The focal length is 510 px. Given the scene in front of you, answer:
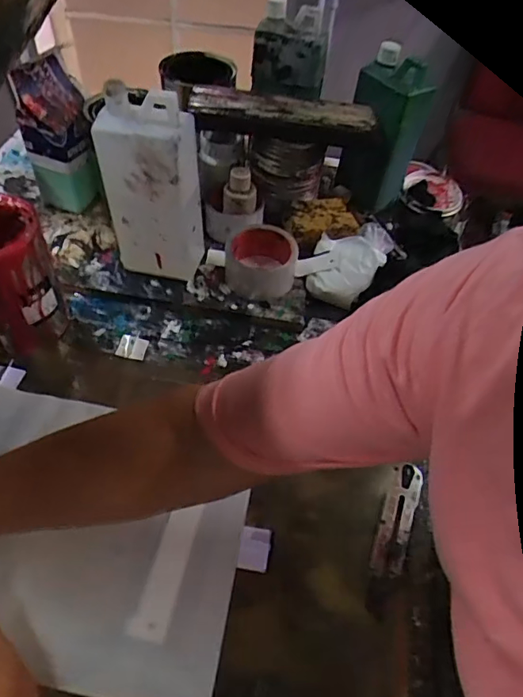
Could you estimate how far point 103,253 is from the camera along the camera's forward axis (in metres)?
0.701

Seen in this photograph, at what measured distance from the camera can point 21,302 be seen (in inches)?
21.54

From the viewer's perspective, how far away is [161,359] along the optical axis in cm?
59.7

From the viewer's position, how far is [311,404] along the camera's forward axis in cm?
31.6

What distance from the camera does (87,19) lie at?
5.834 feet

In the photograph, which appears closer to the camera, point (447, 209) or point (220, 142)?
point (220, 142)

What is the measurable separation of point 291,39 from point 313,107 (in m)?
0.104

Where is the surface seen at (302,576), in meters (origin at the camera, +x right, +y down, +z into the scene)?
(0.049, 0.271, 0.605)

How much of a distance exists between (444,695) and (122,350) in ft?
1.513

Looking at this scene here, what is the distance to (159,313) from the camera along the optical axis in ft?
2.111

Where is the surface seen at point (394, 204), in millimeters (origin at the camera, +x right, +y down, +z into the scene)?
(212, -229, 812)

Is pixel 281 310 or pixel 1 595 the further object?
pixel 281 310

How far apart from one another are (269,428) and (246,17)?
83.86 inches

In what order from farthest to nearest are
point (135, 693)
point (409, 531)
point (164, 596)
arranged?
1. point (409, 531)
2. point (164, 596)
3. point (135, 693)

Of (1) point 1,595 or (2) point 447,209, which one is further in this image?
(2) point 447,209

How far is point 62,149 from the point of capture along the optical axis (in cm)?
65.0

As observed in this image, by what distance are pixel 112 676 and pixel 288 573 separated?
9.88 inches

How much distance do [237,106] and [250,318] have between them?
0.278 metres

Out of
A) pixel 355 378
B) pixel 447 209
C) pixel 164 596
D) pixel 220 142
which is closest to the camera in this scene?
pixel 355 378

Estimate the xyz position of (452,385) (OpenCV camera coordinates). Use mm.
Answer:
(95, 18, 252)

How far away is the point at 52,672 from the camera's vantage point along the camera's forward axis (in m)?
0.402

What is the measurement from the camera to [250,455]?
1.134ft

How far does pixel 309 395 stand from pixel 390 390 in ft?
0.174
